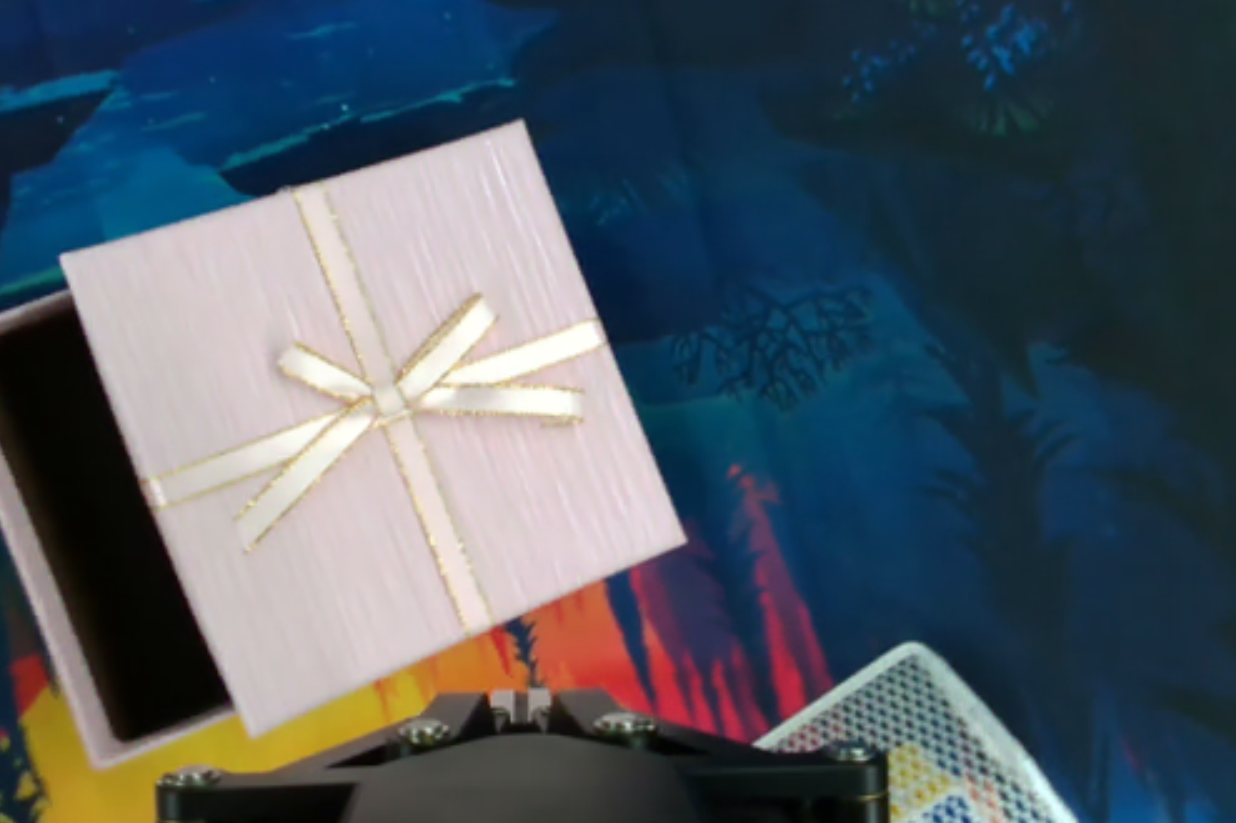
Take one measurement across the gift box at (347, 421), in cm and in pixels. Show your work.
Actual size ≈ 19.9 cm
Edges: (15, 552), (595, 324)
Size in the image = √((595 − 15)² + (552 − 324)²) = 623 px
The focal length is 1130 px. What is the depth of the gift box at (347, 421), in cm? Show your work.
Depth = focal length × actual size / size in the image = 1130 × 19.9 / 623 = 36.1 cm
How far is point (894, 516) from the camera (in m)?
0.43
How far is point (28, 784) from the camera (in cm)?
43.3
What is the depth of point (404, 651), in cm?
34.4
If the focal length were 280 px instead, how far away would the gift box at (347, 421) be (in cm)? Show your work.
Depth = focal length × actual size / size in the image = 280 × 19.9 / 623 = 8.9 cm
